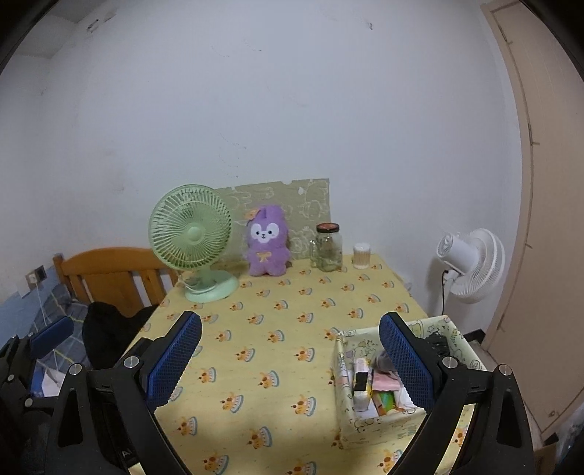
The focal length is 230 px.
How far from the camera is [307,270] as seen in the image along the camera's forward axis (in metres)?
0.727

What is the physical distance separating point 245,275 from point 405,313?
1.638 feet

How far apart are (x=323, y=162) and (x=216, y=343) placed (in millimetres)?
612

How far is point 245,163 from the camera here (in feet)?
2.333

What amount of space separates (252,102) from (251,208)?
36.8 cm

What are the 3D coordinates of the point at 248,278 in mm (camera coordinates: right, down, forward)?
(-138, 131, 707)

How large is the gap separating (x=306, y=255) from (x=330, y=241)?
0.515 feet

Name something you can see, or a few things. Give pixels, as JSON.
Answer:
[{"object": "patterned fabric box", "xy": [369, 418]}]

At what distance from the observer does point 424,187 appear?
73.9 centimetres

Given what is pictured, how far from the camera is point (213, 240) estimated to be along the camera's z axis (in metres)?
0.529

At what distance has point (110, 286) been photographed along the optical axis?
80.7 cm

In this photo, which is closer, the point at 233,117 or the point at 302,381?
the point at 302,381

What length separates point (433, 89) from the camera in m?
0.614

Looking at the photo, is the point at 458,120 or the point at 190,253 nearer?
the point at 190,253

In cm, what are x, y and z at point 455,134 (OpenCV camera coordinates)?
(65.4, -42.4, 66.8)

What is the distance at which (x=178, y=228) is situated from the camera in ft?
1.555

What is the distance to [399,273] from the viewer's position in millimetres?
842

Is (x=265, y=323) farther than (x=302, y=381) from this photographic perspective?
Yes
